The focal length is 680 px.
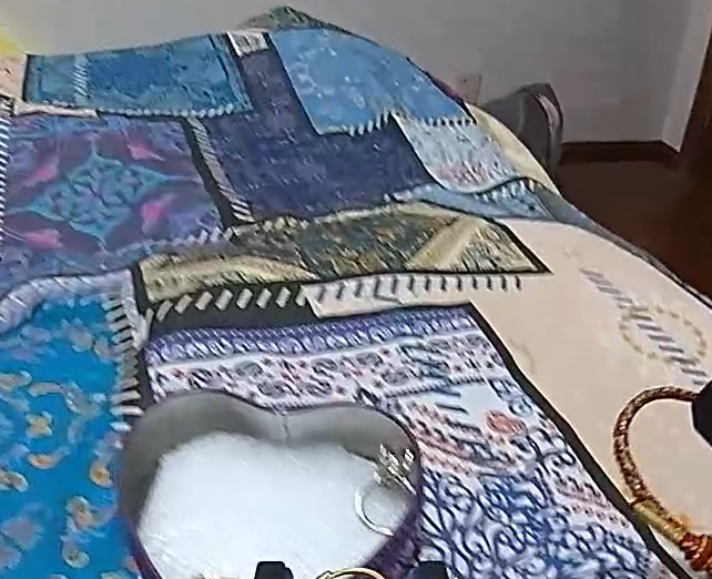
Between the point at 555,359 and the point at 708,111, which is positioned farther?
the point at 708,111

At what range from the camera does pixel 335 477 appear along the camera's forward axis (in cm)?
21.9

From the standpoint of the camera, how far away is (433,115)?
735mm

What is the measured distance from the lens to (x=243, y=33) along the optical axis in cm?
81.3

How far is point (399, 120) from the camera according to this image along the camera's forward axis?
0.70 meters

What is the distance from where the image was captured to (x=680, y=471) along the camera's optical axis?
26.5 centimetres

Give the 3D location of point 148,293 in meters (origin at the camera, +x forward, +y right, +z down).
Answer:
(0.345, -0.108, 0.000)

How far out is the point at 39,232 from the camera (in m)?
0.50

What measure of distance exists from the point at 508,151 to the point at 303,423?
0.58 metres

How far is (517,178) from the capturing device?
24.89 inches

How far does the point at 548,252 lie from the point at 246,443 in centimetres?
26.9

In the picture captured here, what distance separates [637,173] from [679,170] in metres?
0.18

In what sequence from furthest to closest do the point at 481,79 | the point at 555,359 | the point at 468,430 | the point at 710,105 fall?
the point at 710,105 → the point at 481,79 → the point at 555,359 → the point at 468,430

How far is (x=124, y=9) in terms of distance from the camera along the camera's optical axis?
1308 mm

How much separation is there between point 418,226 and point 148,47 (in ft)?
1.88

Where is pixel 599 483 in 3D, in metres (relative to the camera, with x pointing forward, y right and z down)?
(0.256, 0.099, 0.076)

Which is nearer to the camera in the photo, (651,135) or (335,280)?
(335,280)

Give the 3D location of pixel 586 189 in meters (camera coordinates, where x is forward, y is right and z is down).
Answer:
(1.943, 0.678, -0.315)

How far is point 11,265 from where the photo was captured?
0.45 metres

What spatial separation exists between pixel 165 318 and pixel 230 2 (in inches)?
50.48

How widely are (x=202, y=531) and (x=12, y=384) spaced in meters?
0.15

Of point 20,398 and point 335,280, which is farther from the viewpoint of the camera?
point 335,280

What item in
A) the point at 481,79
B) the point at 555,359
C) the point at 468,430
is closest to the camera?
the point at 468,430
